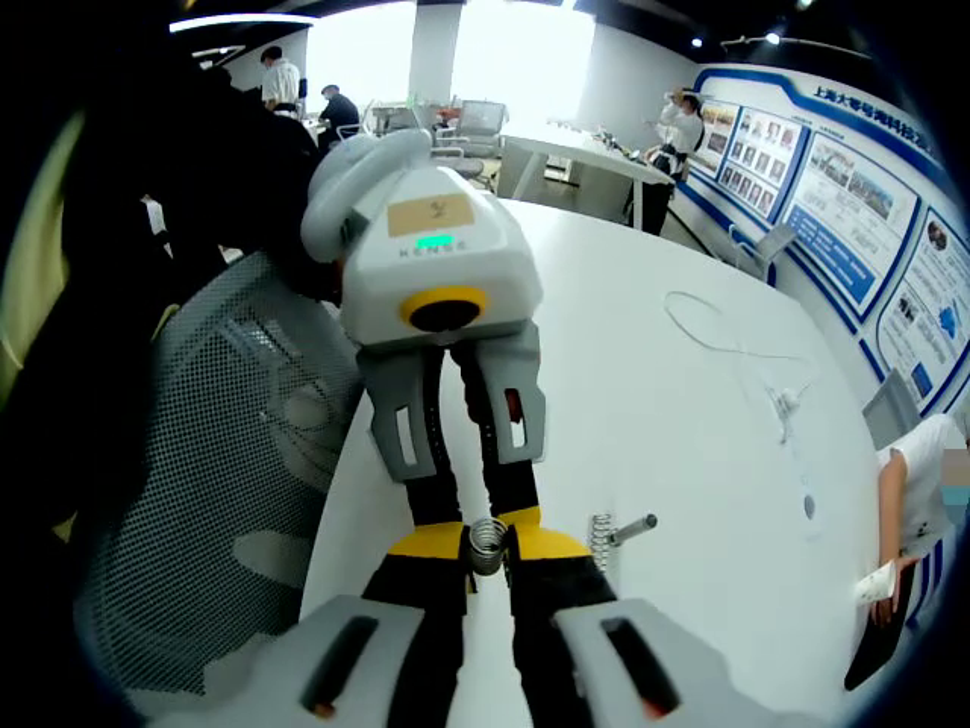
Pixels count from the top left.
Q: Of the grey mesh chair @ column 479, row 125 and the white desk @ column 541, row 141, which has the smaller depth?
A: The white desk.
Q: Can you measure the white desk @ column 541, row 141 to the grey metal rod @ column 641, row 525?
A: 83.8 inches.
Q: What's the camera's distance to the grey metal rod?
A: 7.5 inches.
